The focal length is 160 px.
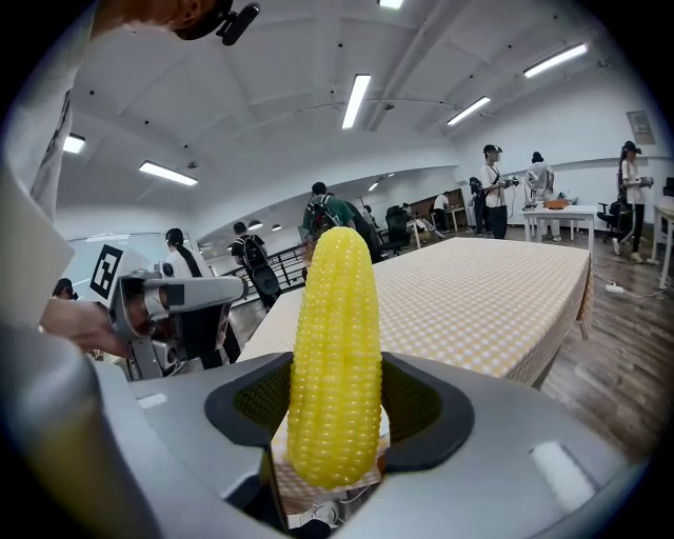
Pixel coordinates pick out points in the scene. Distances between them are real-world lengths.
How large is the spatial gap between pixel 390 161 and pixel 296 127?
239.4 cm

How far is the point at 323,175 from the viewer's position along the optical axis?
3390 millimetres

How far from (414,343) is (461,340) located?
0.09 m

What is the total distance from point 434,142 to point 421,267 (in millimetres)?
5294

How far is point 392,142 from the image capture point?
3.37 meters

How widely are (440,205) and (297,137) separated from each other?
4624mm

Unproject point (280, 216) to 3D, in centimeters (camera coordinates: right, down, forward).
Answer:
(-181.9, -181.4, 480.0)

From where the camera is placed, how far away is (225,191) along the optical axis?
3.14 metres

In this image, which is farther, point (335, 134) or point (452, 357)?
point (335, 134)

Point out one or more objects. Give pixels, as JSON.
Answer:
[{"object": "corn cob", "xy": [335, 358]}]

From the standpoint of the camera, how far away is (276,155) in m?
3.14

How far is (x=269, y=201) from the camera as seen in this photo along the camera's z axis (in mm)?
3345

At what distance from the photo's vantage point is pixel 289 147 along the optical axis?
10.296ft

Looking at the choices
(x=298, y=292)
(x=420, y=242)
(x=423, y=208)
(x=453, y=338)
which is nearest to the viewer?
(x=453, y=338)

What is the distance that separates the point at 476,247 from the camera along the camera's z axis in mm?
634

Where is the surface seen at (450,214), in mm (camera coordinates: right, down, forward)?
(3995, -2067, 4744)

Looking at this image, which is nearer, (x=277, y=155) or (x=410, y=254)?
(x=410, y=254)

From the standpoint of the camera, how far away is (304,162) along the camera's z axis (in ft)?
10.73
